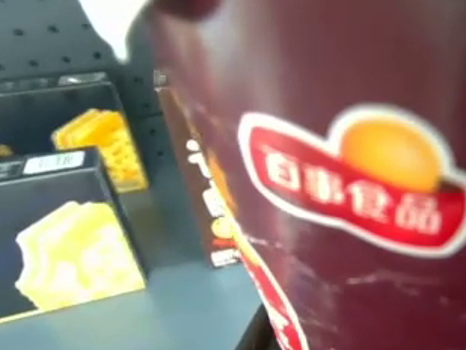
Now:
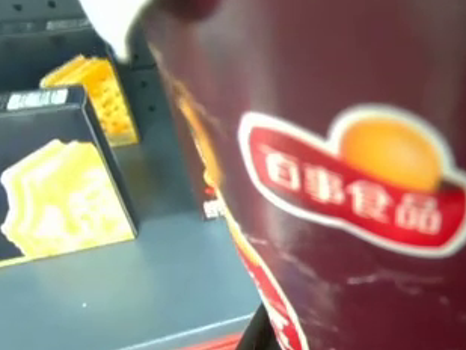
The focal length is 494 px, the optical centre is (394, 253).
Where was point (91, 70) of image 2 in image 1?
[102, 121]
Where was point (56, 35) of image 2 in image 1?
[70, 90]
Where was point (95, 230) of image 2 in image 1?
[107, 282]
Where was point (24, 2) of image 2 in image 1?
[40, 57]
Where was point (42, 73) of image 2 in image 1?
[56, 126]
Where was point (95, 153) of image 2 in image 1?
[109, 211]
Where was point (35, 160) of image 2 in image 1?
[51, 221]
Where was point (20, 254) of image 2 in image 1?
[33, 307]
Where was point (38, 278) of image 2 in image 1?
[50, 330]
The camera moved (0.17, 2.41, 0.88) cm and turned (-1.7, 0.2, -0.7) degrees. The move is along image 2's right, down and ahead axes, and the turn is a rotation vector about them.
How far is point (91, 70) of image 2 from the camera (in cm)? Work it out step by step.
Match in image 1: (102, 121)
Lens distortion: too large to triangulate
Estimated depth ≈ 39.7 cm
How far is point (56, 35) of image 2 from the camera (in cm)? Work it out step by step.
Match in image 1: (70, 90)
Lens distortion: too large to triangulate
Estimated depth ≈ 37.6 cm
